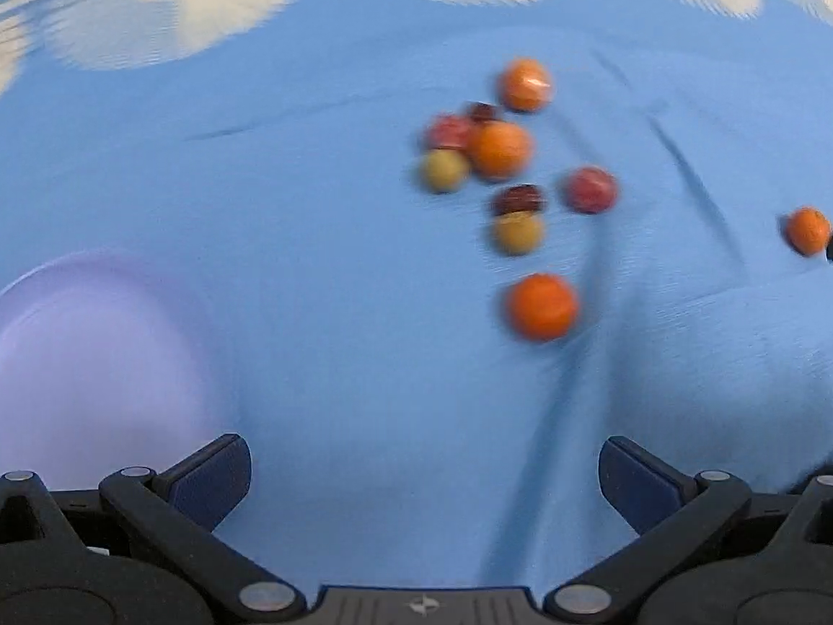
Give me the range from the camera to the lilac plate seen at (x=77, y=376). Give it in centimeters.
The camera is 25.4 centimeters from the lilac plate seen at (x=77, y=376).
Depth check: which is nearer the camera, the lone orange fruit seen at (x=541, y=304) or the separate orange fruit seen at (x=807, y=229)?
Closer: the lone orange fruit
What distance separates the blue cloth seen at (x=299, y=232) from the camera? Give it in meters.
0.316 meters from the camera.
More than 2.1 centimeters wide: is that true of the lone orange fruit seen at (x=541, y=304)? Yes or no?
yes
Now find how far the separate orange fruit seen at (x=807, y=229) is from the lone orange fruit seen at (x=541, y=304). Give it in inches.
Around 9.2 inches, point to point.
